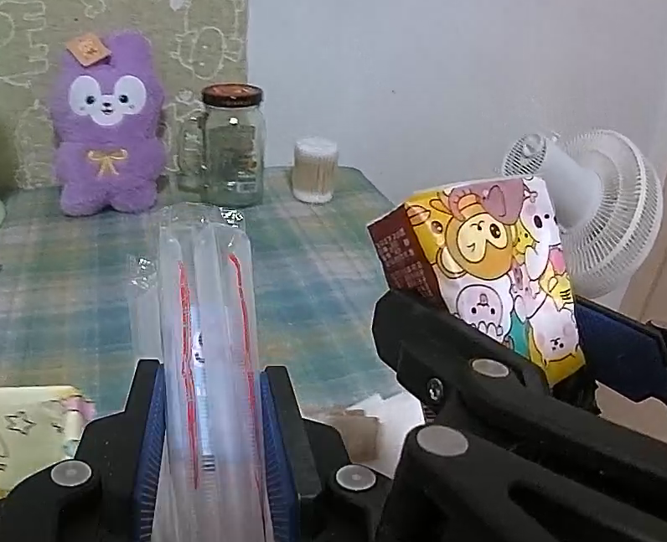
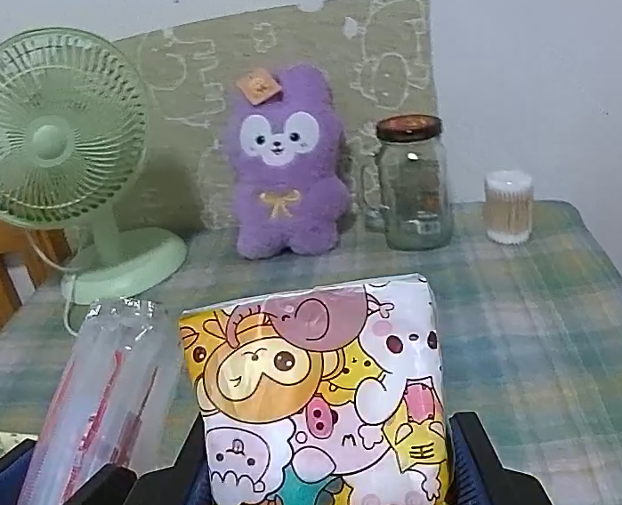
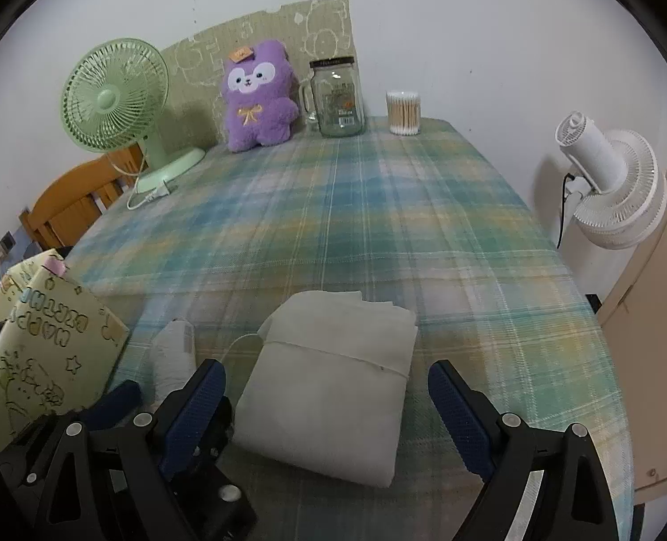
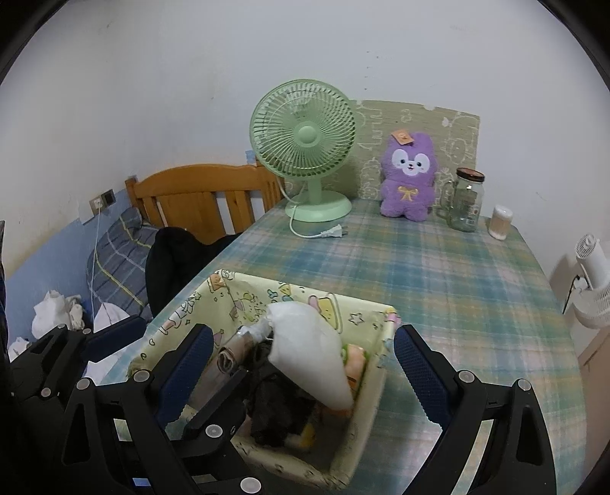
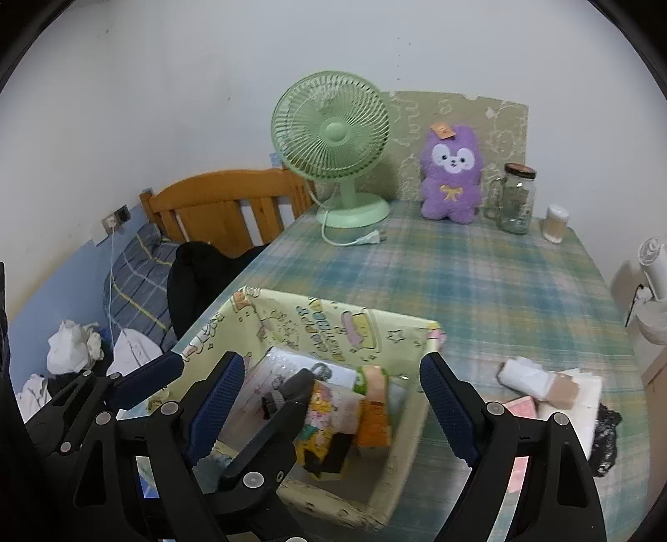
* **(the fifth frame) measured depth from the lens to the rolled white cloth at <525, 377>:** 19.2 centimeters
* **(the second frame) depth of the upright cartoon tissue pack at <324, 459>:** 9.5 centimeters
